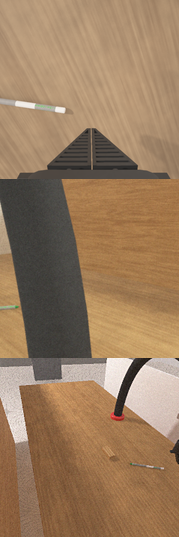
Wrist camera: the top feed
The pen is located 118mm from the end effector's fingertips.
